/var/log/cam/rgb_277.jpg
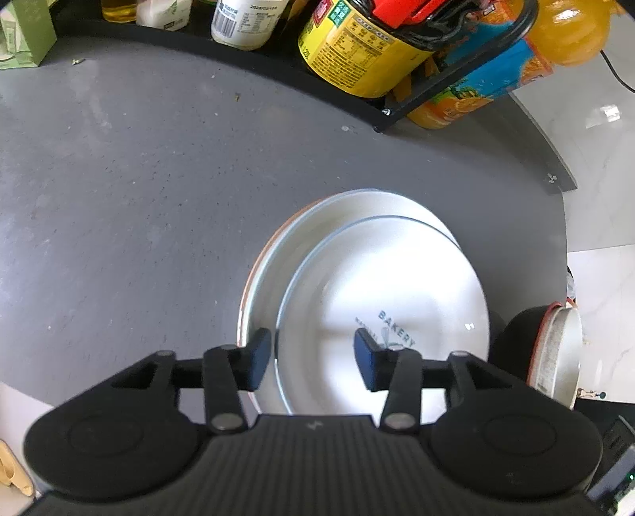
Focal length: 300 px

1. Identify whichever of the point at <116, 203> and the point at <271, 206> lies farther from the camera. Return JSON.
{"value": "point at <271, 206>"}
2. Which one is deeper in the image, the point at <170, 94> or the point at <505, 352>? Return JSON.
{"value": "point at <505, 352>"}
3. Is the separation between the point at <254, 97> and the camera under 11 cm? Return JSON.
{"value": false}
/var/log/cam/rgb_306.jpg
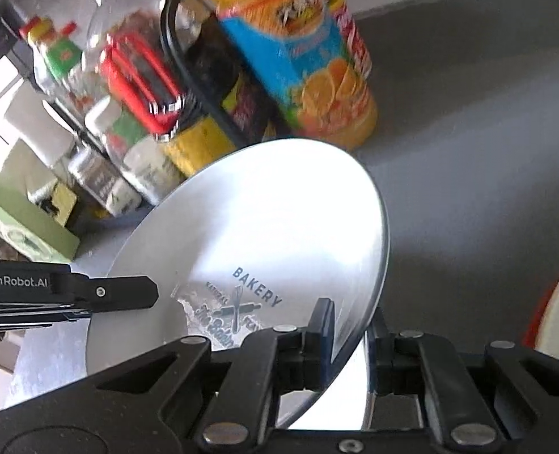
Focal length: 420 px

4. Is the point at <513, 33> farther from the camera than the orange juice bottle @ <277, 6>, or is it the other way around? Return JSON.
{"value": "point at <513, 33>"}
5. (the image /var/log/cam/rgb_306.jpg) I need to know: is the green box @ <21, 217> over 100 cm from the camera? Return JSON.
{"value": false}
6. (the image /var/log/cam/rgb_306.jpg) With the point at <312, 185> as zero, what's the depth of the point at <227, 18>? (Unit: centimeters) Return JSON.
{"value_cm": 10.0}
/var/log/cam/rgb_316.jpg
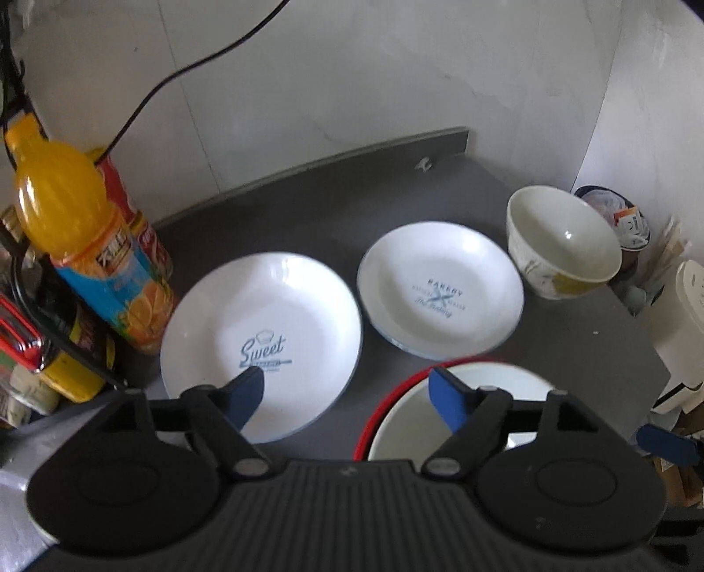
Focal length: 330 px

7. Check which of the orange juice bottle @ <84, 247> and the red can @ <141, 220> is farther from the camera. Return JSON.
{"value": "red can"}
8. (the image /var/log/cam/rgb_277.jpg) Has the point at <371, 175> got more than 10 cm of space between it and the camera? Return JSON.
{"value": true}
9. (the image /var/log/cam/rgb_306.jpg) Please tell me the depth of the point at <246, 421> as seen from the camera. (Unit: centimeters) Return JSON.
{"value_cm": 6.1}
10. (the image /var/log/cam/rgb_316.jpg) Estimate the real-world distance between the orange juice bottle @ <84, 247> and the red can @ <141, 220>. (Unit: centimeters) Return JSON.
{"value_cm": 14.8}
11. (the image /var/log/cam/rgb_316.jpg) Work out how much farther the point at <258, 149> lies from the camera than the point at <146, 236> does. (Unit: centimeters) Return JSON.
{"value_cm": 5.3}
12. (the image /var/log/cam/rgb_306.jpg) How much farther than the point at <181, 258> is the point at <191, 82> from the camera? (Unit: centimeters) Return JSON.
{"value_cm": 7.2}
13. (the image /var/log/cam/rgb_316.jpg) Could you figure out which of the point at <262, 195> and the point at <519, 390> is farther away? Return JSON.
{"value": "point at <262, 195>"}
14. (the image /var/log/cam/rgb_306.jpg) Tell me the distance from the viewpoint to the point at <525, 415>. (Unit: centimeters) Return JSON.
{"value_cm": 5.7}
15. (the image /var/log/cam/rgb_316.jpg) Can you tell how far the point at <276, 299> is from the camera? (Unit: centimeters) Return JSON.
{"value_cm": 35.6}
